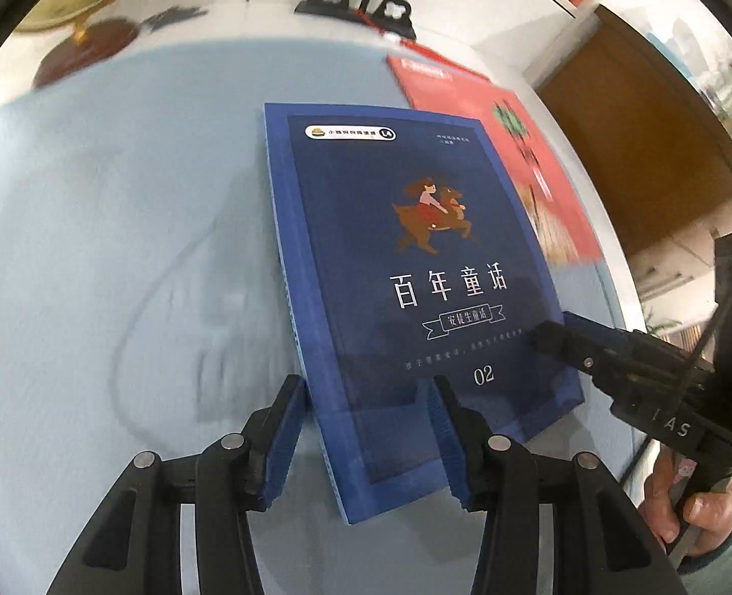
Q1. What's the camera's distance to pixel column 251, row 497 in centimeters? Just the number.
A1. 6.0

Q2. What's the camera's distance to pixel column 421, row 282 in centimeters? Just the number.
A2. 14.8

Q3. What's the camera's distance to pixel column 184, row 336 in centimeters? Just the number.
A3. 11.2

